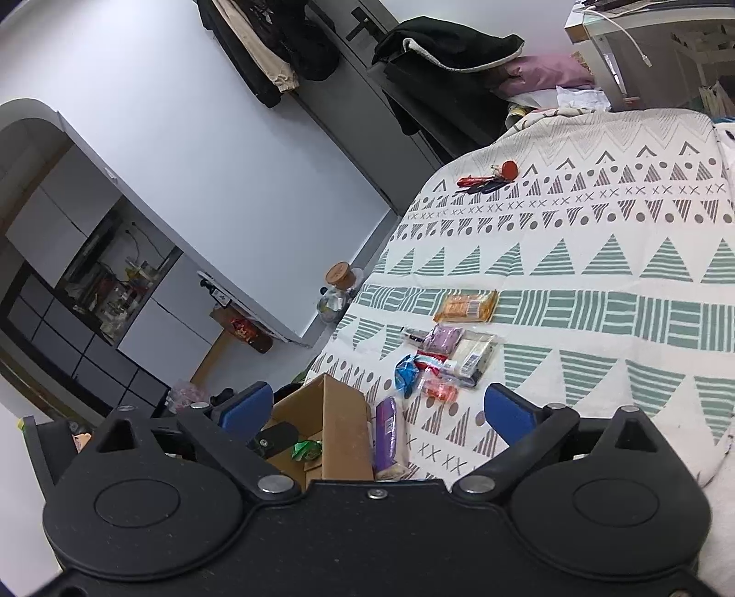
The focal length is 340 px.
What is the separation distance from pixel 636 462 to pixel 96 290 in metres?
3.25

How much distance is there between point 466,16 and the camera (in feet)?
2.66

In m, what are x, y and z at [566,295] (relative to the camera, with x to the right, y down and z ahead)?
(0.237, -0.009, 0.385)

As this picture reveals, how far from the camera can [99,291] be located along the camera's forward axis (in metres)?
2.21

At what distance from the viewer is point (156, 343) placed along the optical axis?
2.21 m

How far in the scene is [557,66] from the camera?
2.185 feet

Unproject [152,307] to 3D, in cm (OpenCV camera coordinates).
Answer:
(-169.1, 4.5, 218.0)

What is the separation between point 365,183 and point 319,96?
568 millimetres

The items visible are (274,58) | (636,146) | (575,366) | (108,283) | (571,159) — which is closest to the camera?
(575,366)

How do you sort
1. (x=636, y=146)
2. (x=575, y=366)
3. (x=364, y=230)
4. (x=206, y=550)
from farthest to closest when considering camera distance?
(x=364, y=230) → (x=636, y=146) → (x=575, y=366) → (x=206, y=550)

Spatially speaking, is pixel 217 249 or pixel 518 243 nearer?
pixel 518 243

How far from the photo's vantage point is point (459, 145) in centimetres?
85.7

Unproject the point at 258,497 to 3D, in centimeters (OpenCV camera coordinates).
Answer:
(-2.1, 3.5, 5.1)

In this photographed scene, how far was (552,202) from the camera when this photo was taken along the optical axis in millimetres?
513

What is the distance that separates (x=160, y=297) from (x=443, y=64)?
241.9 cm

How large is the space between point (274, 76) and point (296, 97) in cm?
33.9

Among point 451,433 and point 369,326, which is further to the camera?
point 369,326

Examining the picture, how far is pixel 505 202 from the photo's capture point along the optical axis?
0.59 m

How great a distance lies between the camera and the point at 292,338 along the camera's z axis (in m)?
1.75

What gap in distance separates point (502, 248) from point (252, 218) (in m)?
1.26

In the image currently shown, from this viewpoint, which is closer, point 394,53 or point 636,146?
point 636,146

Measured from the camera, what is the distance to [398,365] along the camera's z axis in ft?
1.59

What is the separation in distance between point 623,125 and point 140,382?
3502mm
